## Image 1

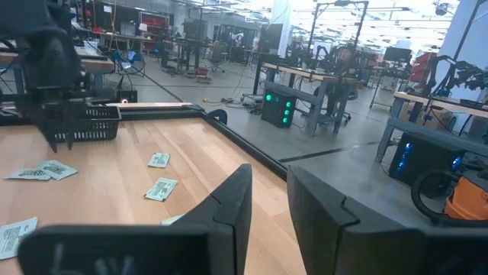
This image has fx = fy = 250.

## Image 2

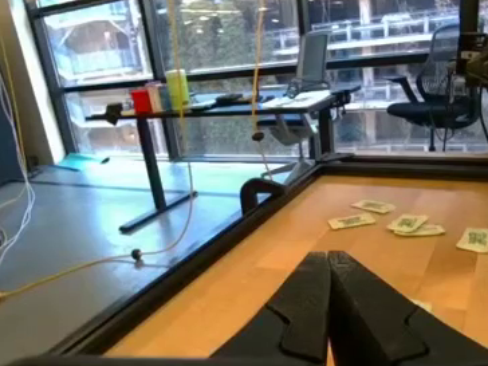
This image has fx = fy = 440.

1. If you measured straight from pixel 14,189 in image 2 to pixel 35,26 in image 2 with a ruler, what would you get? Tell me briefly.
About 1.66 metres apart.
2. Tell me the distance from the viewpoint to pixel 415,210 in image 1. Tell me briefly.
About 2.02 metres from the camera.
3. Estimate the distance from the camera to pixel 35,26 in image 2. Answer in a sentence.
It's about 4.53 metres away.
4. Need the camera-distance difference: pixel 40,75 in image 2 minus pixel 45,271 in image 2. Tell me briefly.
1.97 metres more distance.
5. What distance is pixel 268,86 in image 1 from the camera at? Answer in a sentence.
It's 3.71 metres away.
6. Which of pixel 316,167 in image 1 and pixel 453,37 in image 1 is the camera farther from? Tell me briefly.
Probably pixel 453,37 in image 1.
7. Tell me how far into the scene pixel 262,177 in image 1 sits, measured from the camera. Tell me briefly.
0.51 metres, roughly.
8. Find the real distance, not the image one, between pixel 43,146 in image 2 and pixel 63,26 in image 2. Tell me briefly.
Estimated: 1.25 metres.
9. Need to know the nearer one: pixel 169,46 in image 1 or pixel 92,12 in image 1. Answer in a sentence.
It looks like pixel 92,12 in image 1 is nearer.
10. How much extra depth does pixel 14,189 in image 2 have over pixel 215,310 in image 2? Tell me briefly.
3.79 metres more distance.
